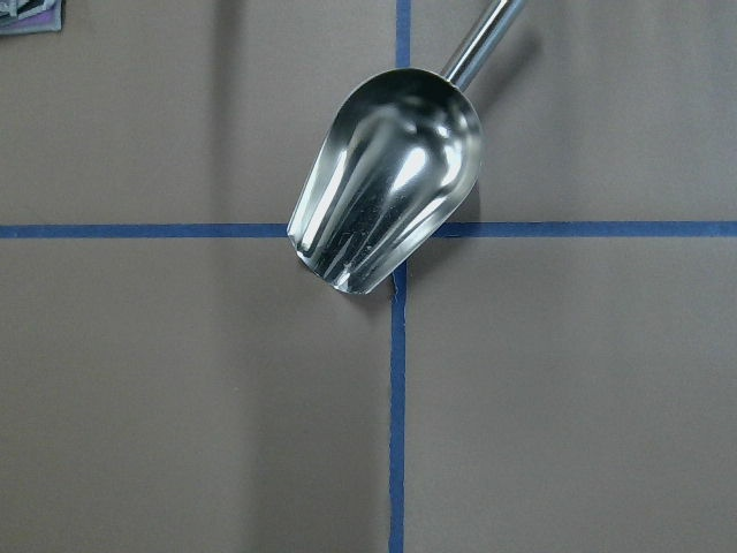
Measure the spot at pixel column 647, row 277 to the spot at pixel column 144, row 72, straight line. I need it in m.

0.381 meters

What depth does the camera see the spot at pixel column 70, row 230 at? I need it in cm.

39.3 centimeters

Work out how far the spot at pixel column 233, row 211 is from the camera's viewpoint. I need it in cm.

37.9 centimeters

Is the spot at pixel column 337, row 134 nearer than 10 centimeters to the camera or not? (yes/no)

no

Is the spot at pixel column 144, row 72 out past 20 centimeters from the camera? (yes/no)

yes

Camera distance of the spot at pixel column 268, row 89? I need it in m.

0.382 meters

